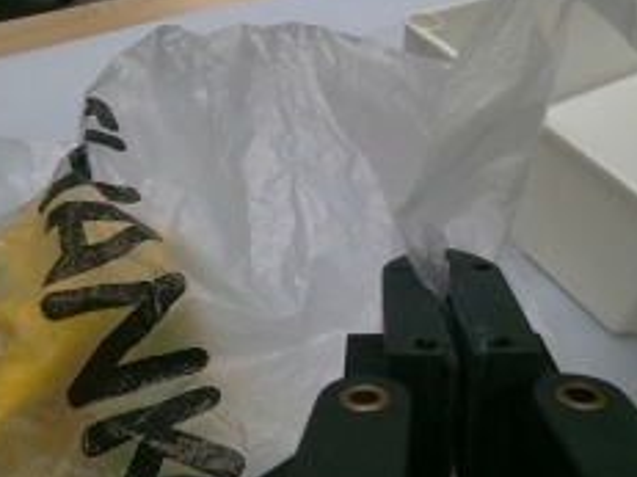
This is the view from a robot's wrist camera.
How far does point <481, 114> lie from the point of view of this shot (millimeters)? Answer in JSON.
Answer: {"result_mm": 126}
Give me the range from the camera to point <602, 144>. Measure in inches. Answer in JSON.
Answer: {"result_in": 13.9}
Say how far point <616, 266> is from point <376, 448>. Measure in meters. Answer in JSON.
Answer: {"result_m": 0.204}
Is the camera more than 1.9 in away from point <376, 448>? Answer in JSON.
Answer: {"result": true}
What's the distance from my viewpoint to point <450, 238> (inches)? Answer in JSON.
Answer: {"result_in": 4.7}
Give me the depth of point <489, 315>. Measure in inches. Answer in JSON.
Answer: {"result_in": 3.3}
